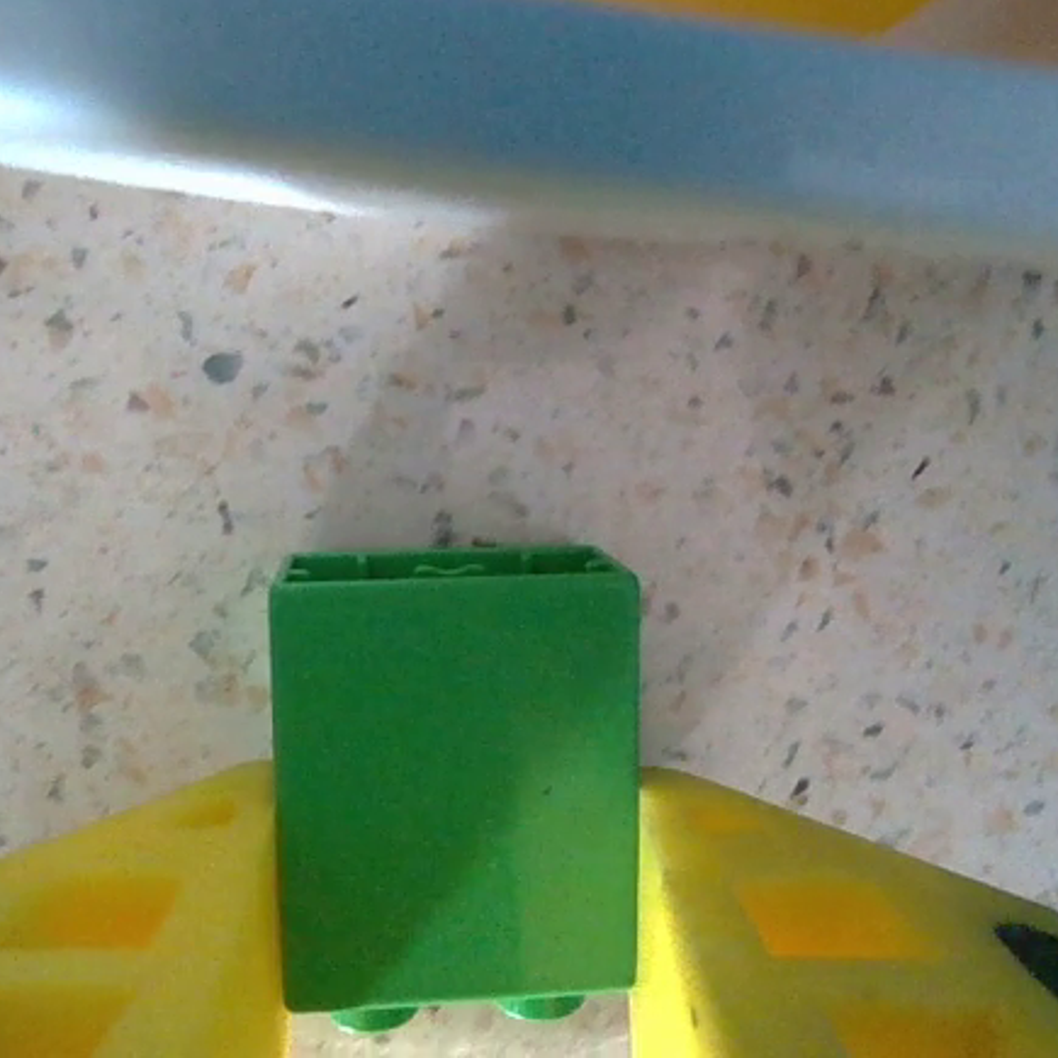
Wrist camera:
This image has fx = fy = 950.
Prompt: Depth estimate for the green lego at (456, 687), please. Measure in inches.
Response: 3

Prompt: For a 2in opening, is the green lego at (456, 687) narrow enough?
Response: Yep

